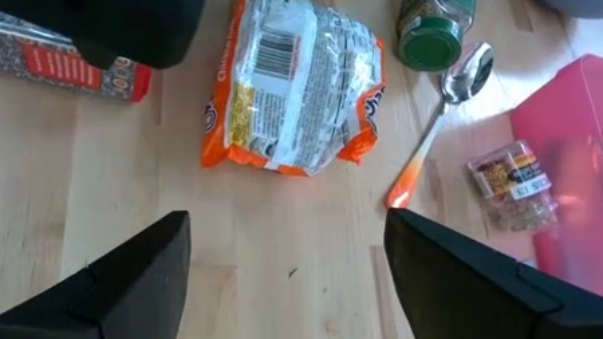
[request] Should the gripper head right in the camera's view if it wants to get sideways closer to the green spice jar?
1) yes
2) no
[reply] 1
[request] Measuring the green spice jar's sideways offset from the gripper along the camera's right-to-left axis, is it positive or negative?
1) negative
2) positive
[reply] 1
